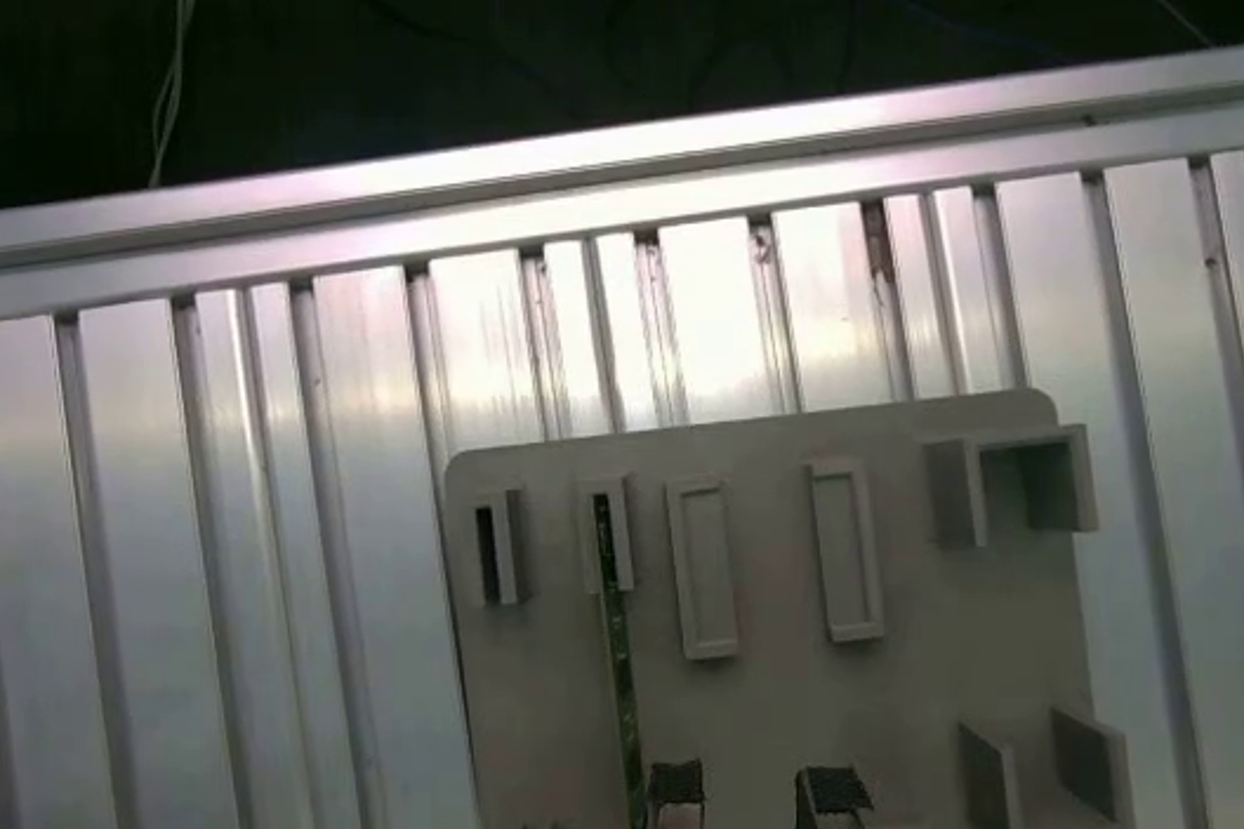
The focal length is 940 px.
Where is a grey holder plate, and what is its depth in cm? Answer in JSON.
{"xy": [849, 580], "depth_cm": 30.2}
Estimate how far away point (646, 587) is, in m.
0.307
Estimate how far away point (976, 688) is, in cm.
31.0
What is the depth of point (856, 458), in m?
0.303
